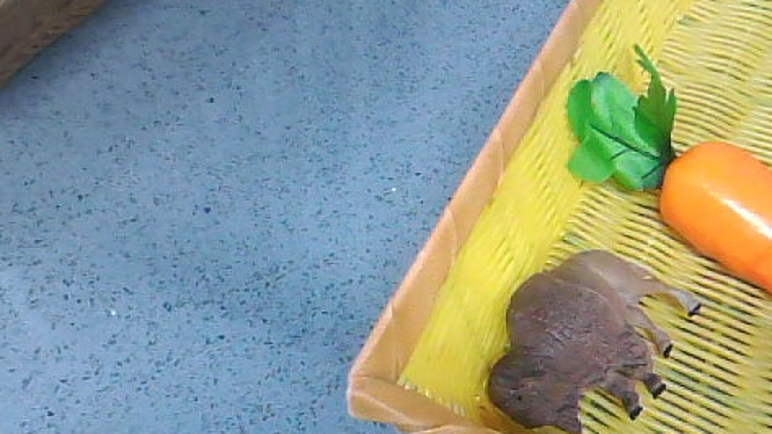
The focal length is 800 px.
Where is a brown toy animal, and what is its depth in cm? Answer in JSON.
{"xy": [576, 318], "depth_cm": 28.5}
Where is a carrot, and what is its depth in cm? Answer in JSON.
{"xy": [725, 201], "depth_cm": 32.4}
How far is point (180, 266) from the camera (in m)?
0.34
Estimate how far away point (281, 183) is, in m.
0.37
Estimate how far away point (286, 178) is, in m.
0.37
